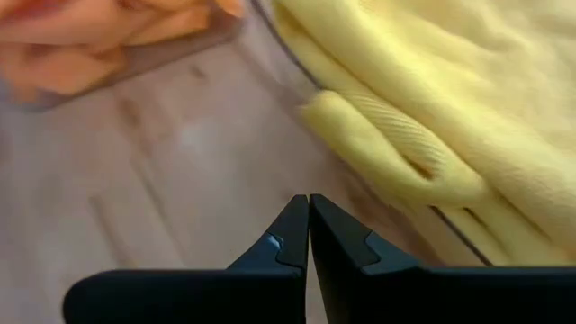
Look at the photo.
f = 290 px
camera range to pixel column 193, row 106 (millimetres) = 244
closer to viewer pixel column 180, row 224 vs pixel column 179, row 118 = pixel column 180, row 224
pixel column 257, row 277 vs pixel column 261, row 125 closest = pixel column 257, row 277
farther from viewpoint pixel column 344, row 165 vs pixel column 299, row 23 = pixel column 344, row 165
